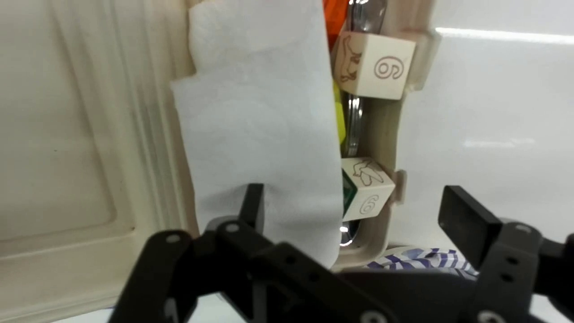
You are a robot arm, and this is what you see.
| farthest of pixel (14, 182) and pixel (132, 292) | pixel (14, 182) |
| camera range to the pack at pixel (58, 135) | 19.7 cm |
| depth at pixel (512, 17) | 20.0 cm |
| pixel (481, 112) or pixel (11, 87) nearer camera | pixel (11, 87) |
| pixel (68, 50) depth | 17.8 cm |
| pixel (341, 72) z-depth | 16.8 cm |
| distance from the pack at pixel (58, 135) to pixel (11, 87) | 3.3 cm |
